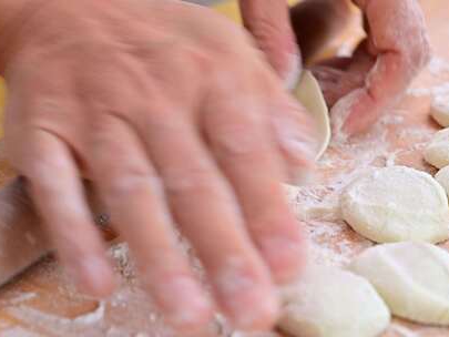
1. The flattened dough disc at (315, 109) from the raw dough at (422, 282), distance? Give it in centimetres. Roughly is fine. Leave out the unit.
13
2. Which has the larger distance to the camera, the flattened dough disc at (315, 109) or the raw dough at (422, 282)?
flattened dough disc
